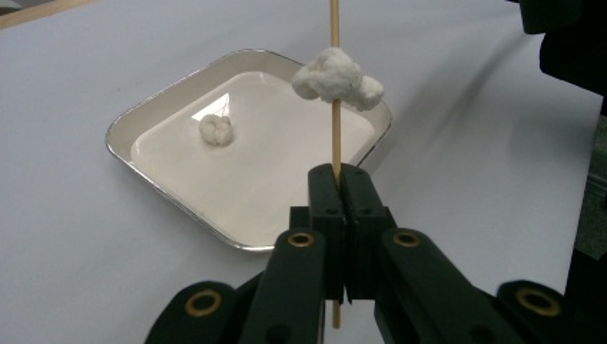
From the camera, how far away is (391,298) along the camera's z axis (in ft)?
0.215

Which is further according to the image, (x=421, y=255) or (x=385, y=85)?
(x=385, y=85)

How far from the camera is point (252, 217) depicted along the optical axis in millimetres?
179

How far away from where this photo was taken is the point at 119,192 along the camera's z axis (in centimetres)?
19.0

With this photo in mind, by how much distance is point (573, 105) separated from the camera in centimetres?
26.0

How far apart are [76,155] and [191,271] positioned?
0.406 feet

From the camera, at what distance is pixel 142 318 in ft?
0.472

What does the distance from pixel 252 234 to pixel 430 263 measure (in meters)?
0.126

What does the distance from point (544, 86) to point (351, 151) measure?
0.669 ft

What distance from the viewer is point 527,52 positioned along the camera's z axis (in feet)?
1.044

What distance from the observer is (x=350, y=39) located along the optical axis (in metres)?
0.326

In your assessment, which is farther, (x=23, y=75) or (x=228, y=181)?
(x=23, y=75)

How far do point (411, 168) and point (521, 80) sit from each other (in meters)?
0.168

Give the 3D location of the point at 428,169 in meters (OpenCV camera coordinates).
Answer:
(0.085, -0.002, 0.210)

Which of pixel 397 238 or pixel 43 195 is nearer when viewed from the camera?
pixel 397 238

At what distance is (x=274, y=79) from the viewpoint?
26.9cm

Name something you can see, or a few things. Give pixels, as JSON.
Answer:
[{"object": "thin wooden stick", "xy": [335, 136]}]

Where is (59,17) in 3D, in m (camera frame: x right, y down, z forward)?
(-0.263, -0.166, 0.332)
